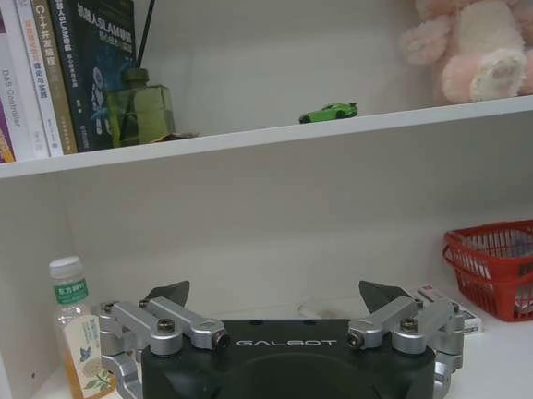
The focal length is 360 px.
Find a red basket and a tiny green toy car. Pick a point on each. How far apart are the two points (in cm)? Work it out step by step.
Red basket: pixel (500, 261), depth ≈ 54.4 cm
Tiny green toy car: pixel (338, 111), depth ≈ 48.8 cm
Offset across the image ≈ 33.4 cm
Depth offset = 54.4 − 48.8 = 5.6 cm
Straight-line distance = √(offset across the image² + depth offset²) = √(33.4² + 5.6²) = 33.9 cm
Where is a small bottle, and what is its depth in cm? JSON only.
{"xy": [91, 381], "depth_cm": 50.8}
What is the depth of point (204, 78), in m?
0.661
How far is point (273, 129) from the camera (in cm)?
44.1
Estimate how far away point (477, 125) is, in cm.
68.0
